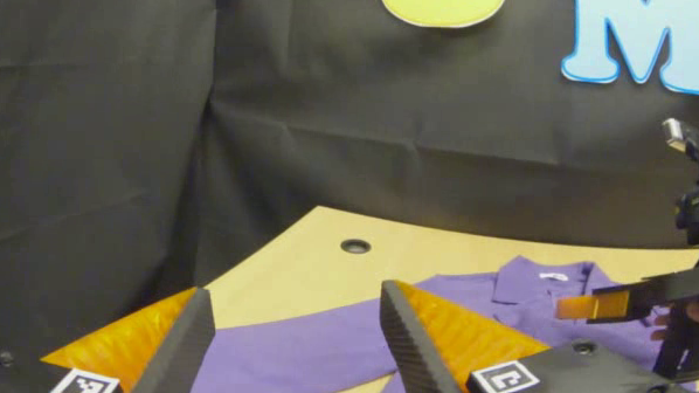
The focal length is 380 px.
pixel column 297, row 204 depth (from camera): 26.6 in
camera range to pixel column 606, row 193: 18.1 in
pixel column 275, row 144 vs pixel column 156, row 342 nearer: Pixel column 156, row 342
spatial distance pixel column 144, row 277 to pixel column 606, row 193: 33.9 in
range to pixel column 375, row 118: 22.3 in
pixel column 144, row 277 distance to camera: 27.7 in
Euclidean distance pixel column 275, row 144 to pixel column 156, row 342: 23.0 in
